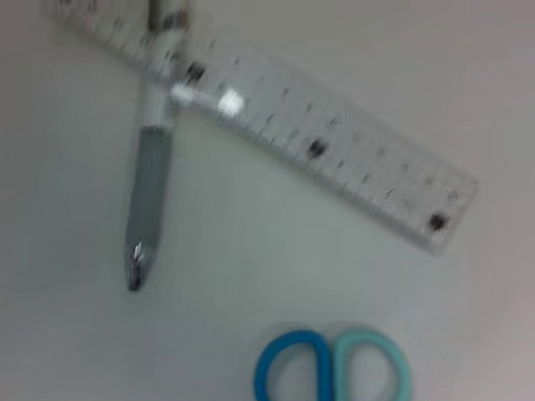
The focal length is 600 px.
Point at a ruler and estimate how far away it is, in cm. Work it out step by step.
Location: (254, 94)
Edge pixels: (239, 133), (282, 61)
Apparent size = sqrt((282 - 239)^2 + (133 - 61)^2) = 84 px
Real size ≈ 3.0 cm
Depth = focal length * real size / apparent size = 600 * 3.0 / 84 = 21.4 cm
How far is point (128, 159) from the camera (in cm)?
21.2
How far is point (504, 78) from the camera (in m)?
0.211
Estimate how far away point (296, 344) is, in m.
0.209
